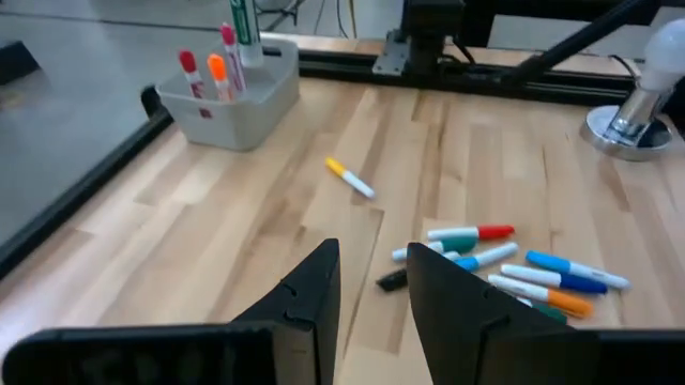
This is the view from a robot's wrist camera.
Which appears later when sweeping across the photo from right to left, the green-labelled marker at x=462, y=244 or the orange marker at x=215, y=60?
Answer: the orange marker
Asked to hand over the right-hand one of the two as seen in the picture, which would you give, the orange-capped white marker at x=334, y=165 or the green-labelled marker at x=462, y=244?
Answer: the green-labelled marker
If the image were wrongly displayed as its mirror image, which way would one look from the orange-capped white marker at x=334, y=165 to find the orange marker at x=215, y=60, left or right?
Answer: right
